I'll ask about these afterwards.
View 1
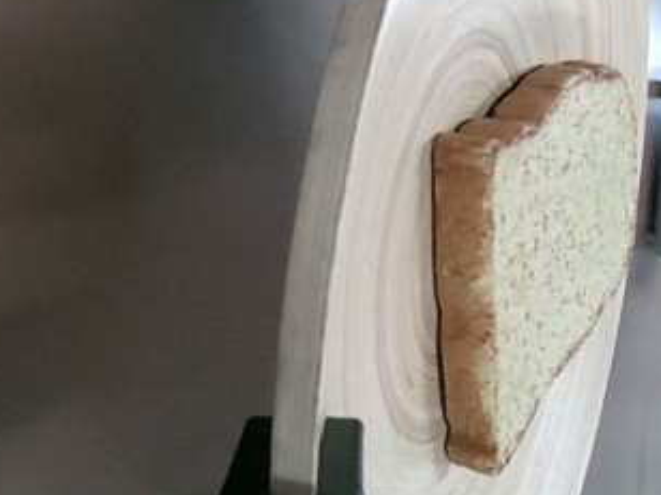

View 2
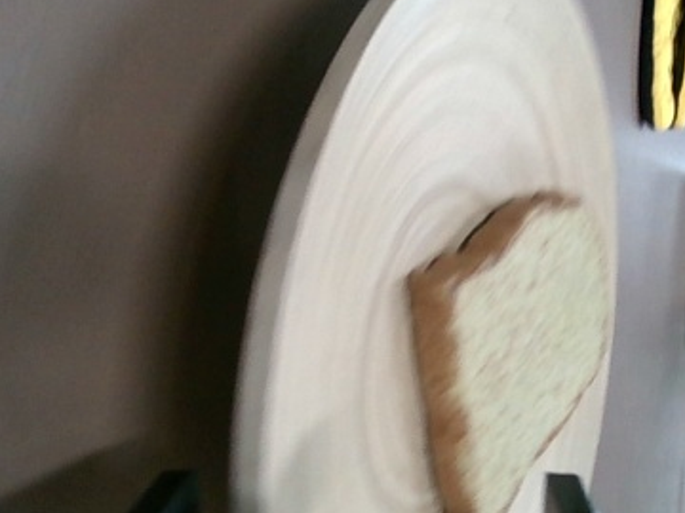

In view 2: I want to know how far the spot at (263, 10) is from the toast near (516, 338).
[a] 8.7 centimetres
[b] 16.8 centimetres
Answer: [b] 16.8 centimetres
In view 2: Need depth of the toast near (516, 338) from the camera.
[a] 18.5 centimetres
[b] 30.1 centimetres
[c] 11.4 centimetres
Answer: [b] 30.1 centimetres
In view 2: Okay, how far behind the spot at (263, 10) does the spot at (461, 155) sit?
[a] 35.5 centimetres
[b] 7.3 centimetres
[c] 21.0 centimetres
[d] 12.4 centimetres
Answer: [b] 7.3 centimetres
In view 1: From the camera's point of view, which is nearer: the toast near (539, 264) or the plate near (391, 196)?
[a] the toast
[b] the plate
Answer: [b] the plate
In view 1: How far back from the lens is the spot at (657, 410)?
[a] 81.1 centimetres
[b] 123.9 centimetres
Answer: [b] 123.9 centimetres
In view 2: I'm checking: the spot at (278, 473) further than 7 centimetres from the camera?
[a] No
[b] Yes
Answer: [b] Yes
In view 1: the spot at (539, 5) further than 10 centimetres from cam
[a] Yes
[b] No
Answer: [a] Yes
